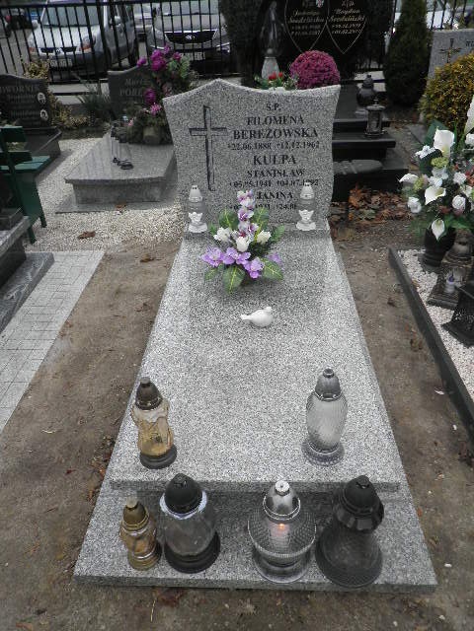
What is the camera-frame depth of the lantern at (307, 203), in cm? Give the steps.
Opposite edges: (306, 181), (306, 231)
Physical size across the view ≈ 28.3 cm
Apparent size = 231 − 181 = 50 px
Focal length ≈ 490 px
Distance from the camera = focal length × physical size ÷ apparent size = 490 × 28.3 ÷ 50 = 277.3 cm
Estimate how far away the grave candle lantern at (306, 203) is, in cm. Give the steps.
Opposite edges: (304, 182), (306, 231)
Physical size across the view ≈ 27.8 cm
Apparent size = √((306 − 304)² + (231 − 182)²) = 49 px
Distance from the camera = focal length × physical size ÷ apparent size = 490 × 27.8 ÷ 49 = 278.0 cm
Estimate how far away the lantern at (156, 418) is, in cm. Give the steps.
Opposite edges: (143, 377), (159, 469)
Physical size across the view ≈ 28.2 cm
Apparent size = √((159 − 143)² + (469 − 377)²) = 93 px
Distance from the camera = focal length × physical size ÷ apparent size = 490 × 28.2 ÷ 93 = 148.6 cm
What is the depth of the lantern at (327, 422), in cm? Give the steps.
Opposite edges: (330, 367), (321, 465)
Physical size across the view ≈ 29.1 cm
Apparent size = √((330 − 321)² + (465 − 367)²) = 98 px
Distance from the camera = focal length × physical size ÷ apparent size = 490 × 29.1 ÷ 98 = 145.5 cm
